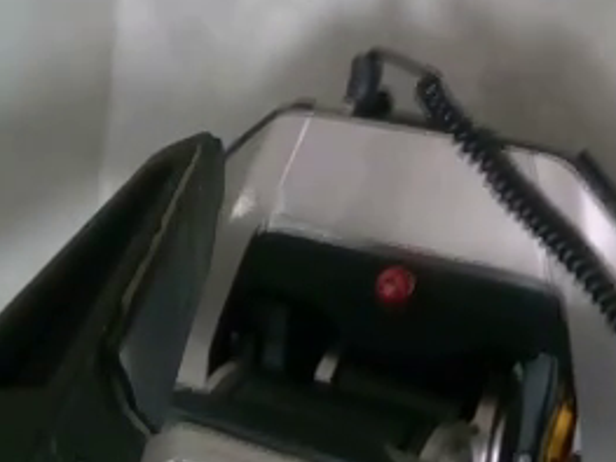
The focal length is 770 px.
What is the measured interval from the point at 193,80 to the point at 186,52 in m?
0.035

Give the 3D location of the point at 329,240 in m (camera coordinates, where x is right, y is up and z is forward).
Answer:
(0.018, -0.007, 0.595)

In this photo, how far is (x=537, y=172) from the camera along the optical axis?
0.510m

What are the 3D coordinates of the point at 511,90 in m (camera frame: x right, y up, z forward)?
(0.204, 0.141, 0.745)

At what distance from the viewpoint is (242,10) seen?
2.969 ft

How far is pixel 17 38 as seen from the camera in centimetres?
86.7

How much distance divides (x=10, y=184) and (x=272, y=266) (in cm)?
44.0

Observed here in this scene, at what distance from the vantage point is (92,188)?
1027mm

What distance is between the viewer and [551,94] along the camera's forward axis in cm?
72.5

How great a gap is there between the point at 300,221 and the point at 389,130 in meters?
0.100

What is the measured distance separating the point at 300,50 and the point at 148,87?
0.748 ft

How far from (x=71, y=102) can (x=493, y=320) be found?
0.616 meters

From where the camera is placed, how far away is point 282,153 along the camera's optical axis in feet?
1.992

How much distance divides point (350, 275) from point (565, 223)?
0.549 feet

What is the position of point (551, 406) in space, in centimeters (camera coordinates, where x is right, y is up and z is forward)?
(16.5, -12.0, 51.0)

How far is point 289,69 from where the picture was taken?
88.5 cm

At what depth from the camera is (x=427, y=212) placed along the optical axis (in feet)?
1.832

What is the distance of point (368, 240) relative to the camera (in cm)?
58.1
